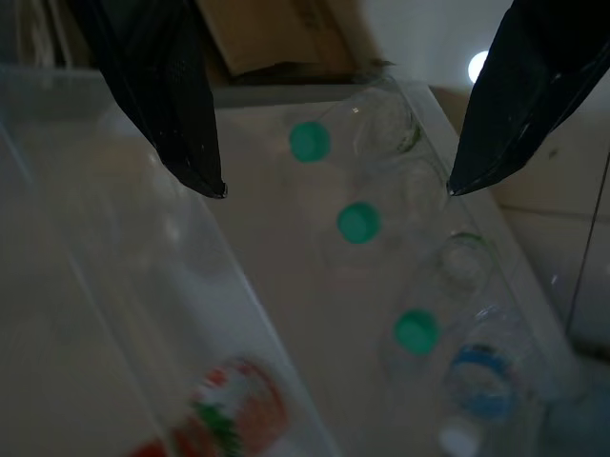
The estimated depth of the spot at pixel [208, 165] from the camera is 9.5 centimetres.
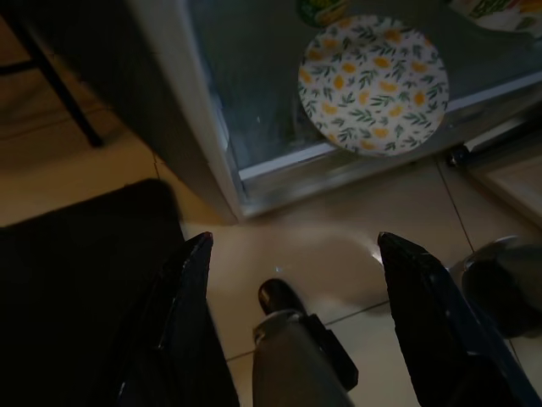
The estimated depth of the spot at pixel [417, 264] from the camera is 8.1 centimetres.
